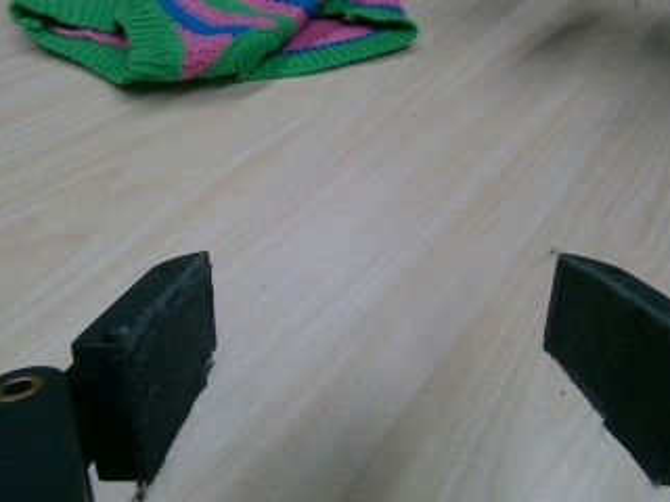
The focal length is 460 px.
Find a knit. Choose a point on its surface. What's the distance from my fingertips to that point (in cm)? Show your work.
Where the fingertips would meet: pixel (380, 281), depth: about 11.4 cm
Knit: pixel (143, 40), depth: about 21.9 cm
Ahead = object depth - fingertip depth = 21.9 - 11.4 = 10.5 cm
Right of the fingertips: about -10.6 cm
Down from the fingertips: about -11.0 cm
Straight-line distance = sqrt(ahead^2 + right^2 + down^2) = sqrt(10.5^2 + (-10.6)^2 + (-11.0)^2) = 18.5 cm
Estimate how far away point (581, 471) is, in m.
0.14
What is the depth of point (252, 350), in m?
0.15
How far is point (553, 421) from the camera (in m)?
0.15
